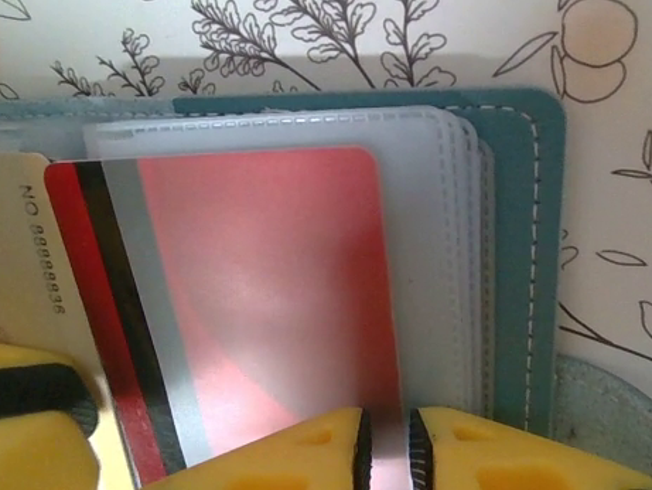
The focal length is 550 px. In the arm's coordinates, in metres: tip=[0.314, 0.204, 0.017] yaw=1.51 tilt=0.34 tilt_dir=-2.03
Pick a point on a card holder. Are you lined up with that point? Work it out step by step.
Card holder: at (531, 251)
Where the gripper would land: (394, 431)
Offset right in the picture ≈ 0.020 m
Offset up in the picture ≈ 0.034 m
Picture right, in the arm's axes = (cos(yaw), sin(yaw)) = (cos(1.51), sin(1.51)) = (0.061, 0.998)
Picture up, in the arm's axes = (-sin(yaw), cos(yaw)) = (-0.998, 0.061)
Move = offset right × picture right + offset up × picture up = 0.020 × (0.061, 0.998) + 0.034 × (-0.998, 0.061) = (-0.033, 0.022) m
Goal = tip + move = (0.314, 0.204) + (-0.033, 0.022) = (0.281, 0.226) m
Length of the move = √((-0.033)² + 0.022²) = 0.040 m
Lined up (within 0.02 m)? 0.040 ≥ 0.02, so no
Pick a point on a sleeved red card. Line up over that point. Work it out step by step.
Sleeved red card: at (283, 306)
Where the gripper would land: (394, 431)
Offset right in the picture ≈ -0.016 m
Offset up in the picture ≈ 0.023 m
Picture right, in the arm's axes = (cos(yaw), sin(yaw)) = (cos(1.51), sin(1.51)) = (0.061, 0.998)
Picture up, in the arm's axes = (-sin(yaw), cos(yaw)) = (-0.998, 0.061)
Move = offset right × picture right + offset up × picture up = -0.016 × (0.061, 0.998) + 0.023 × (-0.998, 0.061) = (-0.024, -0.015) m
Goal = tip + move = (0.314, 0.204) + (-0.024, -0.015) = (0.290, 0.189) m
Length of the move = √((-0.024)² + (-0.015)²) = 0.028 m
Already lined up (within 0.02 m)? 0.028 ≥ 0.02, so no
